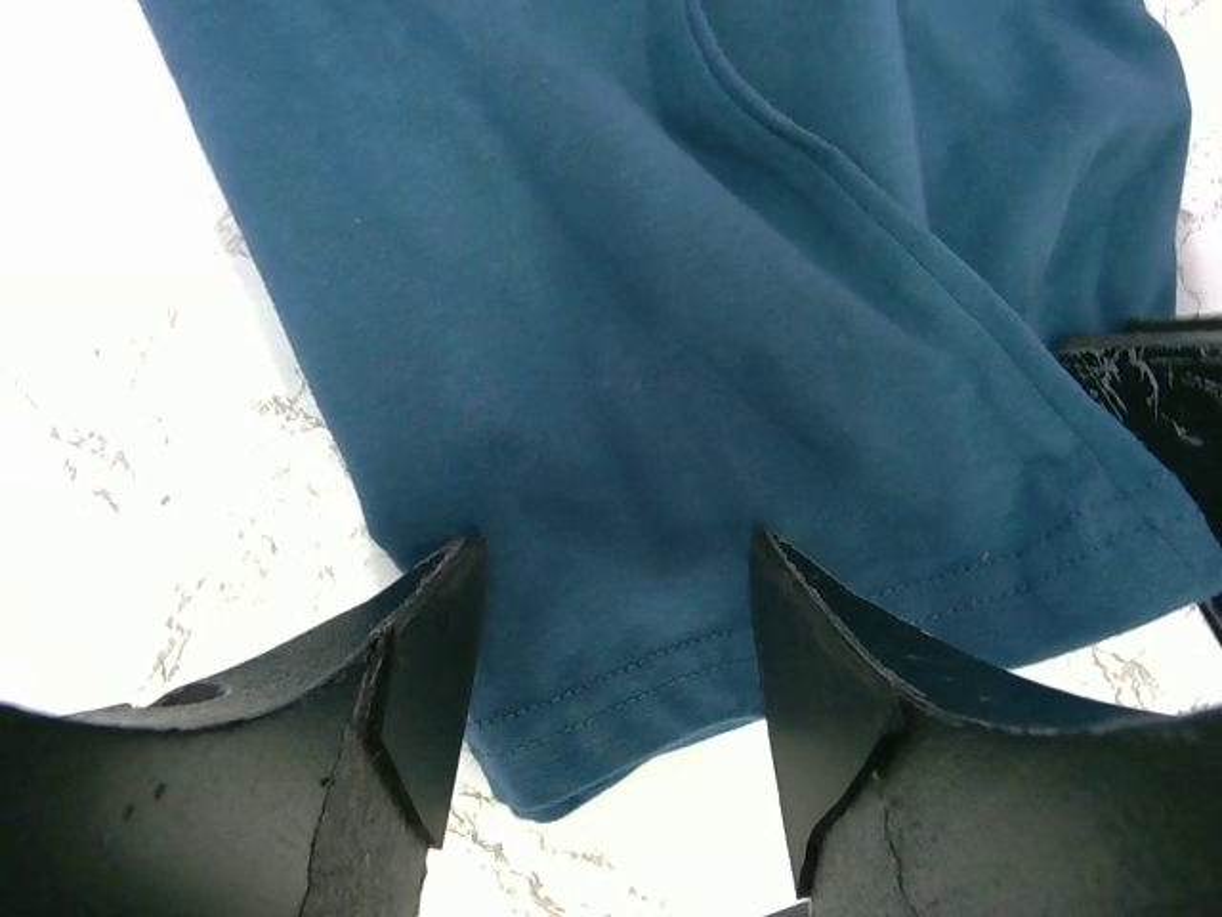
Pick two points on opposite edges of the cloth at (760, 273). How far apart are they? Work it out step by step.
Physical span ≈ 18.4 cm
Opposite edges: (327, 415), (1185, 134)
Span in pixels = √((1185 - 327)² + (415 - 134)²) = 903 px
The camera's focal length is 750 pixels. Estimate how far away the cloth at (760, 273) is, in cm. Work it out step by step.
Distance = focal length × physical span / span in pixels = 750 × 18.4 / 903 = 15.3 cm
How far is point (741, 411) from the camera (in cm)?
14.6
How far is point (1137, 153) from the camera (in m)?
0.154
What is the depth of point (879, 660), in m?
0.085
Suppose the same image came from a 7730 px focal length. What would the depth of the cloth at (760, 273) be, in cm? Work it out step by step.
Distance = focal length × physical span / span in pixels = 7730 × 18.4 / 903 = 157.5 cm
